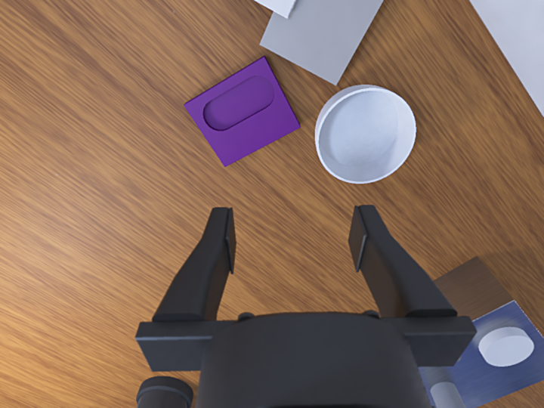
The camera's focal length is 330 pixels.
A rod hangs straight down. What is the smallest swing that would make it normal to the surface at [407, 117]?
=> 87°
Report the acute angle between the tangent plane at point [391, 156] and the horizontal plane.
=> 84°
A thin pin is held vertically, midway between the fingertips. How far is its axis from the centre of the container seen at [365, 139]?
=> 7.6 centimeters
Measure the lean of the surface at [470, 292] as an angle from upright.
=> 0°
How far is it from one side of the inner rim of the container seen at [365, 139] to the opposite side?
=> 8.6 centimeters
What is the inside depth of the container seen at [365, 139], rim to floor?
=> 3.4 centimeters
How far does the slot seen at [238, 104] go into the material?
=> 0.6 centimeters
